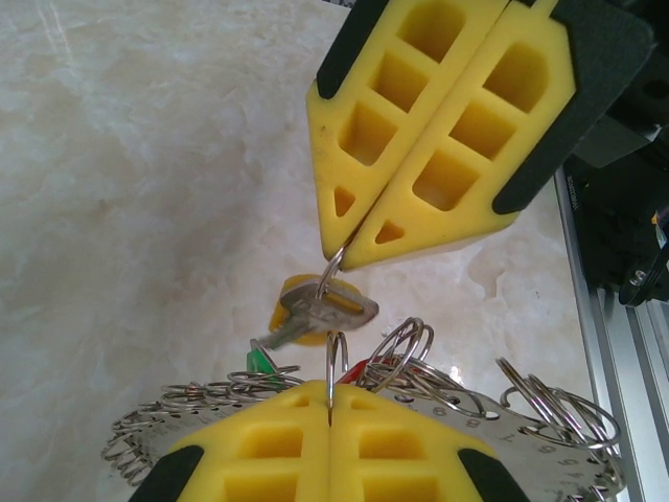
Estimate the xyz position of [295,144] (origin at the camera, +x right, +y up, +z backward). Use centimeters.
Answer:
(-2.8, 9.5, -35.9)

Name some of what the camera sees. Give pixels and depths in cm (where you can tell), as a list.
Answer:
- green tag (258, 362)
- red tag (356, 368)
- yellow-tagged key (313, 309): 11.2 cm

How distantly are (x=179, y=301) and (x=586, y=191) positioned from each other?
35.5 centimetres

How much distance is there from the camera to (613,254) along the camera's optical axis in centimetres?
33.8

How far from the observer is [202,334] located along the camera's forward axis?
0.25 metres

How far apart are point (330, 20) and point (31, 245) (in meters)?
0.41

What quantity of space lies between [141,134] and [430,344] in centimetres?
27.9

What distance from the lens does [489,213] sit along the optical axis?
0.08 meters

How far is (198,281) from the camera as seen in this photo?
27.1 centimetres

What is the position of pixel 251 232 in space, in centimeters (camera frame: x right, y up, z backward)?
(-5.5, 1.6, -30.0)

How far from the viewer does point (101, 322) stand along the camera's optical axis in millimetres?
246

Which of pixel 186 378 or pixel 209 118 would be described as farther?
pixel 209 118

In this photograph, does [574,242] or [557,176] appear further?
[557,176]

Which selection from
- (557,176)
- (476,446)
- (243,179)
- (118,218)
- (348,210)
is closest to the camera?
(476,446)

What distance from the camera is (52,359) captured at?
230mm

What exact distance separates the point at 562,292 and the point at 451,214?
0.934ft

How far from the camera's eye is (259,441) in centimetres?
7.3

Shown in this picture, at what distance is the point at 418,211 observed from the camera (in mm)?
85
